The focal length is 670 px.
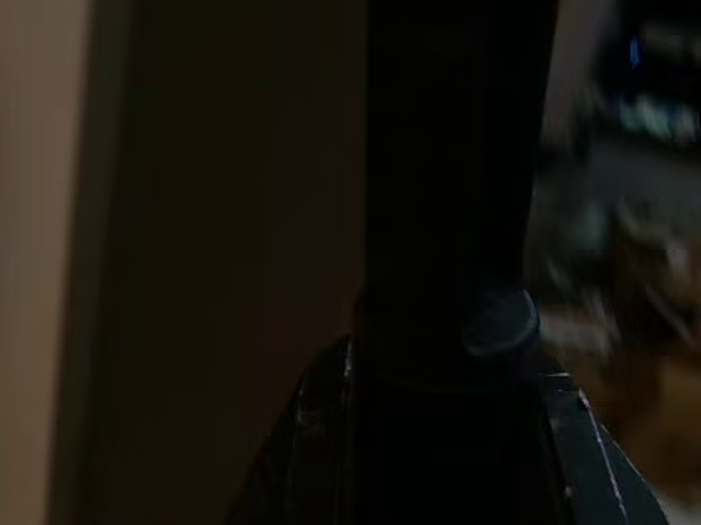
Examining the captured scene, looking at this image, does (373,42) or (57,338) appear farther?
(57,338)

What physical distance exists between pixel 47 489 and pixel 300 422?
0.88 meters

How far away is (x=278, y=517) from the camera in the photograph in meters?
0.07

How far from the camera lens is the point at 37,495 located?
0.83 m

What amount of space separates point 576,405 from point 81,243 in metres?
0.76

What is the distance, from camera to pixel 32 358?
785 mm

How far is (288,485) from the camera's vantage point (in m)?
0.07

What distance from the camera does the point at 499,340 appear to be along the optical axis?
0.07 metres

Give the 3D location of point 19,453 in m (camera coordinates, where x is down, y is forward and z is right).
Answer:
(0.236, 0.825, -0.406)

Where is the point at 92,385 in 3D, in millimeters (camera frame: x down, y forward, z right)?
(154, 837, -319)

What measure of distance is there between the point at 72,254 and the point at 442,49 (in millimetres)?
760

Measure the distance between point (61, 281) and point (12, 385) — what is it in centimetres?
15.6

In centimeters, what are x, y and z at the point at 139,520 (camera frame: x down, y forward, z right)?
(33.6, 86.2, -27.1)

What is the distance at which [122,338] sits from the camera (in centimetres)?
80.5

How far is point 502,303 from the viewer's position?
7.6 centimetres

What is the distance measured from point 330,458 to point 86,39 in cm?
70.2

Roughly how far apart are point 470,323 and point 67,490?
36.69 inches

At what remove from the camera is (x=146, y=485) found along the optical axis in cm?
84.1

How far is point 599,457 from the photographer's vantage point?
7.2 cm

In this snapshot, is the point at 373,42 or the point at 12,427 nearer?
the point at 373,42
